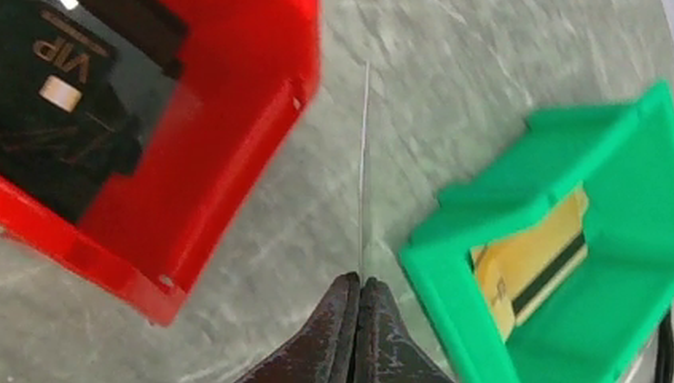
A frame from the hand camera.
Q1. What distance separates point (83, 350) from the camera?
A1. Roughly 276 mm

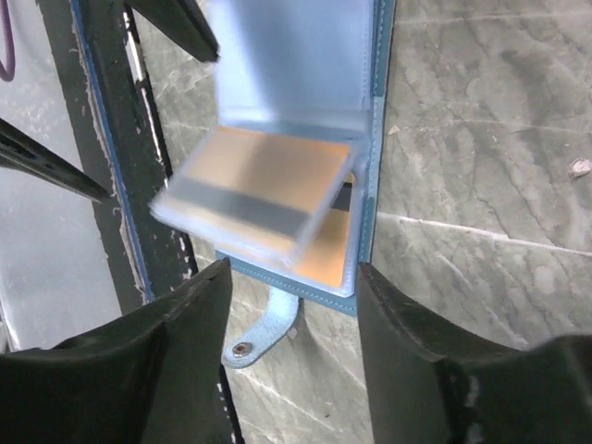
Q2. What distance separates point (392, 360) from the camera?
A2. Roughly 79 mm

